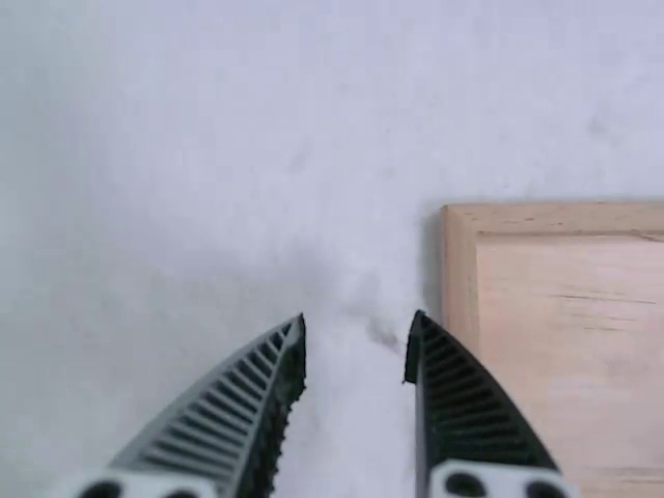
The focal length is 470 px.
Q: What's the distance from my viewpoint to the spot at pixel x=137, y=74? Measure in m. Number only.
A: 0.167
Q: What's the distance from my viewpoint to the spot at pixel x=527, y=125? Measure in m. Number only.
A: 0.162
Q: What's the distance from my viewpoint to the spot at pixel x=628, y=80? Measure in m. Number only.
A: 0.163
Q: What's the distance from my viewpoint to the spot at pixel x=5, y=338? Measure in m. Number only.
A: 0.155
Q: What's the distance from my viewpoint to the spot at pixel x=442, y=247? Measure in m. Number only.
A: 0.154
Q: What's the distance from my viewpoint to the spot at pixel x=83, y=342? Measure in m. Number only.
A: 0.154
